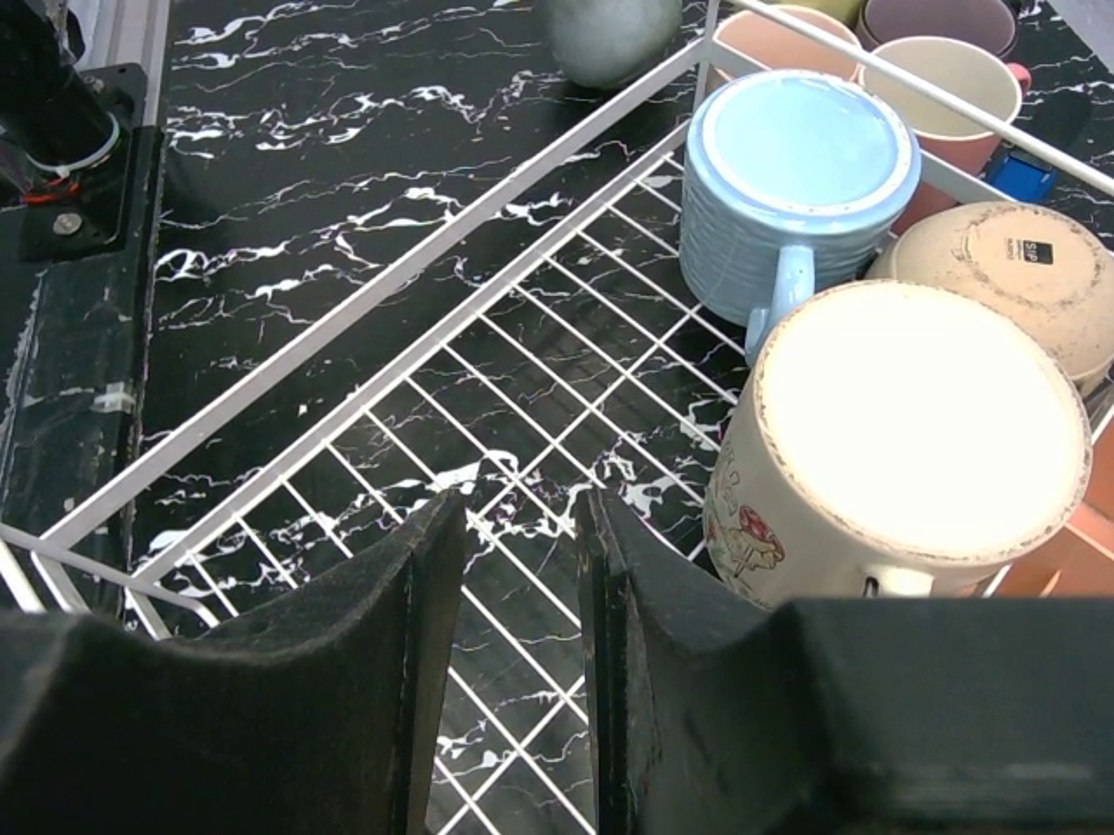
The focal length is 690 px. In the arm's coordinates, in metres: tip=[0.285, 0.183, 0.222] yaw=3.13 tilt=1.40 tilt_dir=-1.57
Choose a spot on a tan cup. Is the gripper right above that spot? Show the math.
Tan cup: at (1022, 260)
Going straight down, the gripper lands at: (553, 669)
Error right in the image ≈ 0.187 m
Error up in the image ≈ 0.122 m
Image right, in the arm's axes = (cos(yaw), sin(yaw)) = (cos(3.13), sin(3.13)) = (-1.000, 0.012)
Image up, in the arm's axes = (-sin(yaw), cos(yaw)) = (-0.012, -1.000)
Move = error right × image right + error up × image up = 0.187 × (-1.000, 0.012) + 0.122 × (-0.012, -1.000) = (-0.188, -0.120) m
Goal = tip + move = (0.285, 0.183) + (-0.188, -0.120) = (0.097, 0.063) m
Length of the move = √((-0.188)² + (-0.120)²) = 0.223 m
Lined up (within 0.02 m)? 0.223 ≥ 0.02, so no
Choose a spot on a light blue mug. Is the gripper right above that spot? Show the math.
Light blue mug: at (803, 164)
Going straight down, the gripper lands at: (553, 669)
Error right in the image ≈ 0.115 m
Error up in the image ≈ 0.182 m
Image right, in the arm's axes = (cos(yaw), sin(yaw)) = (cos(3.13), sin(3.13)) = (-1.000, 0.012)
Image up, in the arm's axes = (-sin(yaw), cos(yaw)) = (-0.012, -1.000)
Move = error right × image right + error up × image up = 0.115 × (-1.000, 0.012) + 0.182 × (-0.012, -1.000) = (-0.117, -0.181) m
Goal = tip + move = (0.285, 0.183) + (-0.117, -0.181) = (0.168, 0.002) m
Length of the move = √((-0.117)² + (-0.181)²) = 0.216 m
Lined up (within 0.02 m)? 0.216 ≥ 0.02, so no
